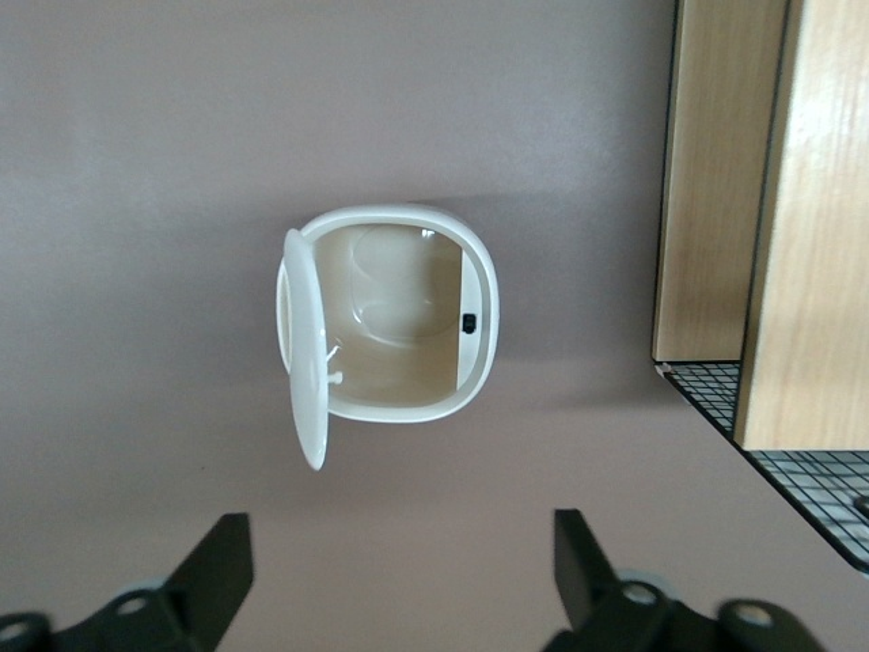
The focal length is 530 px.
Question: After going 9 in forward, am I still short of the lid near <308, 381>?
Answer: no

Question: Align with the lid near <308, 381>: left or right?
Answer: left

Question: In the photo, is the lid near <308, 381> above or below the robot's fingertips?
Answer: above

